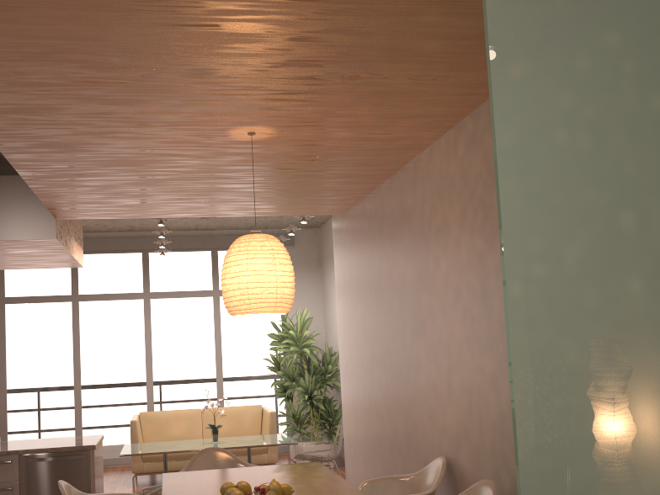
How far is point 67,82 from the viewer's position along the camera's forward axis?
3.29 meters

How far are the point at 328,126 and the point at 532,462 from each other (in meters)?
2.98

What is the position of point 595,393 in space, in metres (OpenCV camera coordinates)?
(0.54, 0.30, 1.52)

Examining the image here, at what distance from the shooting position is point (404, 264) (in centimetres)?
527

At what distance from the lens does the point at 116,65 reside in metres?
3.14

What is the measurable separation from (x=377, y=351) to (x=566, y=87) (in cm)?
452

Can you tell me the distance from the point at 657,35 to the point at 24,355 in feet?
33.5

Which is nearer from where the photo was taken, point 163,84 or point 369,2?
point 369,2

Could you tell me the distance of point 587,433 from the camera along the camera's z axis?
1.50 metres

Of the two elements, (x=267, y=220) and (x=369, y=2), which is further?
(x=267, y=220)

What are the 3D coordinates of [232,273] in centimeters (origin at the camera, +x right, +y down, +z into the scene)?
(-52, 14, 397)

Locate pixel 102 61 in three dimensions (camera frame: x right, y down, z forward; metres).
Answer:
(-0.95, -0.77, 3.09)

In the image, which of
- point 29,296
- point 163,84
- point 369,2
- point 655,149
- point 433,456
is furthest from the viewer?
point 29,296

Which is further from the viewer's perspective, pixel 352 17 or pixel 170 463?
pixel 170 463

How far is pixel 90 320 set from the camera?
10574 mm

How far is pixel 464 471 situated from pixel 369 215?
8.09ft

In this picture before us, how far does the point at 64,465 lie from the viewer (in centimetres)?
550

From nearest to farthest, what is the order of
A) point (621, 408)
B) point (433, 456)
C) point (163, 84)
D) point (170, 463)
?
point (621, 408)
point (163, 84)
point (433, 456)
point (170, 463)

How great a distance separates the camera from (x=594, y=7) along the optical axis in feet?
5.39

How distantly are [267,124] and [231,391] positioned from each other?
292 inches

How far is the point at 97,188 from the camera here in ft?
17.6

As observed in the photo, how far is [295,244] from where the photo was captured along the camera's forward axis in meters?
11.4

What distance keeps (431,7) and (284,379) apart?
7437 mm
